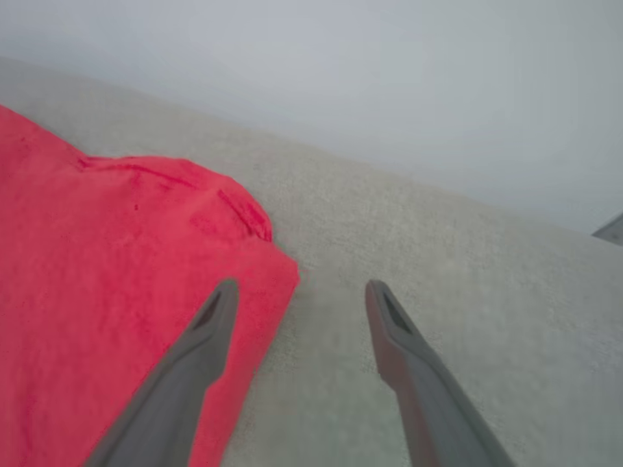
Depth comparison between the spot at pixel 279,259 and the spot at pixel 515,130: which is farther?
The spot at pixel 515,130

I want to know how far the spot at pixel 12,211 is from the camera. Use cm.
20.3 cm

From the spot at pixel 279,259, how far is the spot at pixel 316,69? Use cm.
24.9 cm

